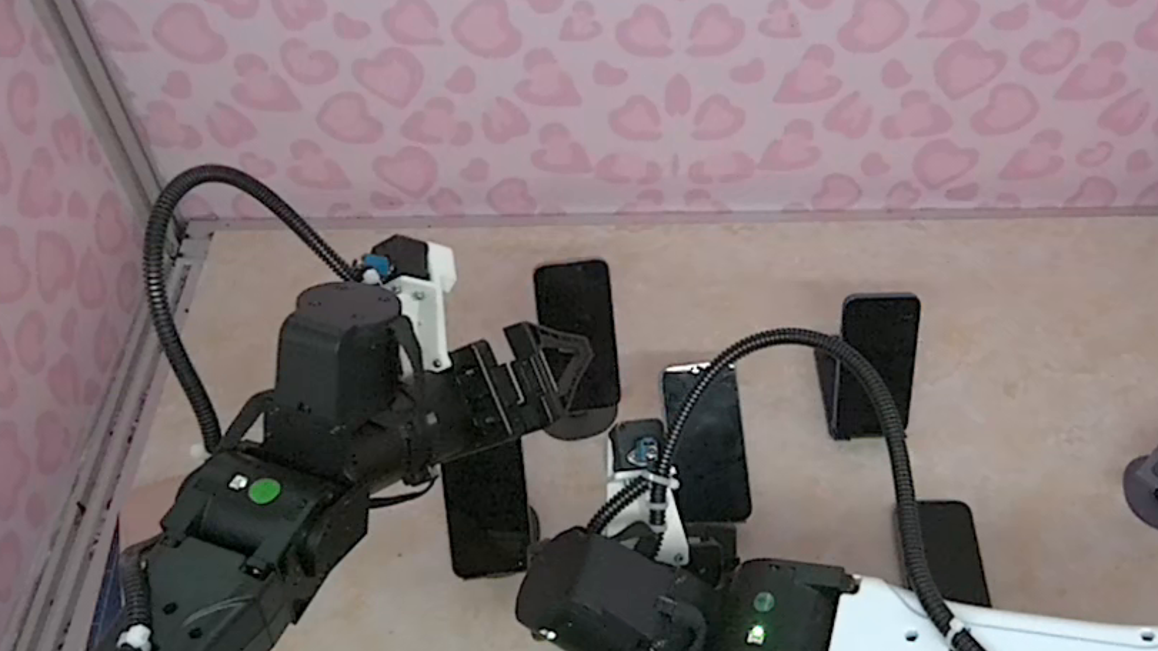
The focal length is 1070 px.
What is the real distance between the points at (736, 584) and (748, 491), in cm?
41.1
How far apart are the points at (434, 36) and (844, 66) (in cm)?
42.2
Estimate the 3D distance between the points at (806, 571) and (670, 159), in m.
0.730
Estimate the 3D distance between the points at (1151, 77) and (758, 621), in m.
0.879
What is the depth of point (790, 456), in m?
1.036
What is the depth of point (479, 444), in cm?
67.1
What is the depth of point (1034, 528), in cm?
98.4
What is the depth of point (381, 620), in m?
0.927
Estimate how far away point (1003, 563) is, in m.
0.961
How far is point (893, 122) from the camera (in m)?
1.174
